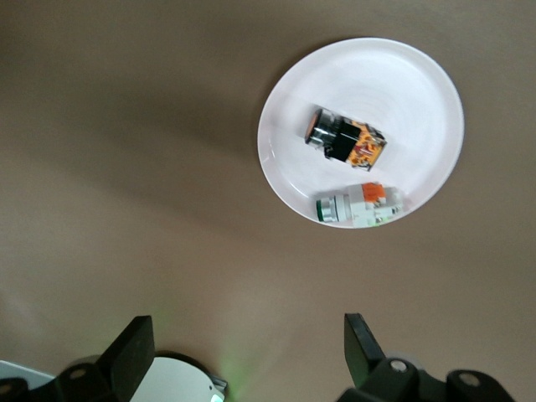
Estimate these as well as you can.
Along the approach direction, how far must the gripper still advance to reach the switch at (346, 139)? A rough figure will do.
Roughly 13 cm ahead of the tips.

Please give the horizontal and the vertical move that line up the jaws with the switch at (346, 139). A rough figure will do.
Adjust 8 cm right and 10 cm up.

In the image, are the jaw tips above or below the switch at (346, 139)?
The jaw tips appear below the switch at (346, 139) in the image.

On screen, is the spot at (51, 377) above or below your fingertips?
In the 2D image, the spot at (51, 377) is below the fingertips.

